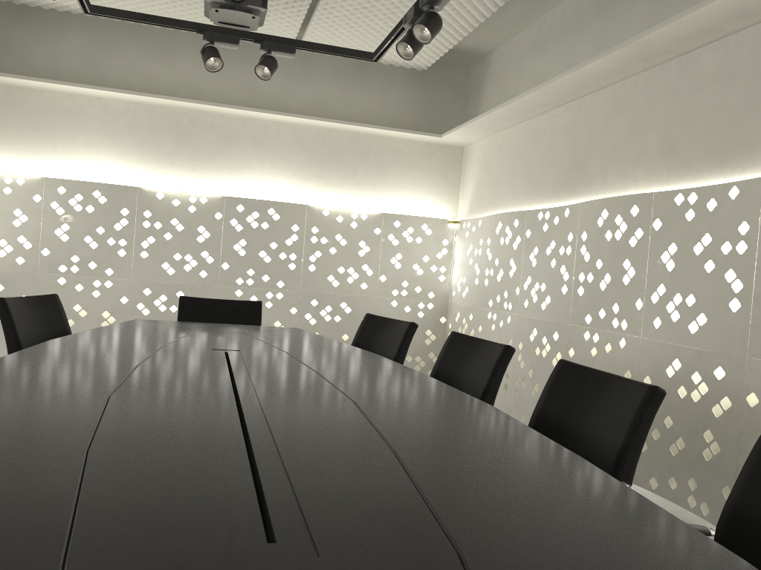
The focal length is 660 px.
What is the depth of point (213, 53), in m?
3.201
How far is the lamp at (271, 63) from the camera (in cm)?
334.8
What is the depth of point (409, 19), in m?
2.748
